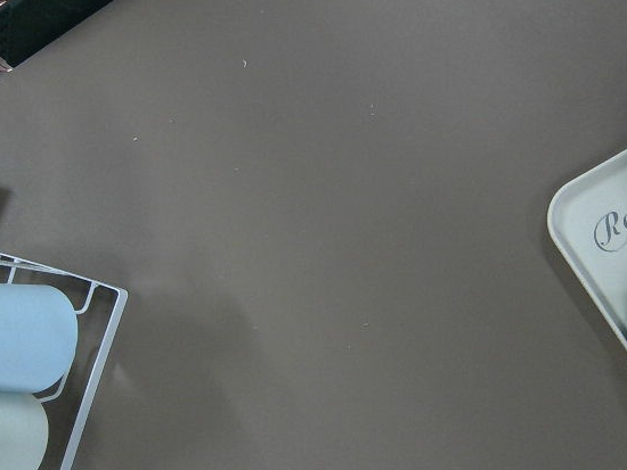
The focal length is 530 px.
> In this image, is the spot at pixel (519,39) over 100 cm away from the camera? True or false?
false
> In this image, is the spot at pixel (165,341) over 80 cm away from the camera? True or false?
false
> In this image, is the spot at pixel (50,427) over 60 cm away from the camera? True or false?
false
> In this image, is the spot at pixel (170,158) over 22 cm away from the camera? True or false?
true
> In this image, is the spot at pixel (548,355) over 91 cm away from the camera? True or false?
false
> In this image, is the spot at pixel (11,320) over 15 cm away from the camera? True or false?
true
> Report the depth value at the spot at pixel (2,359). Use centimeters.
around 32.7 cm
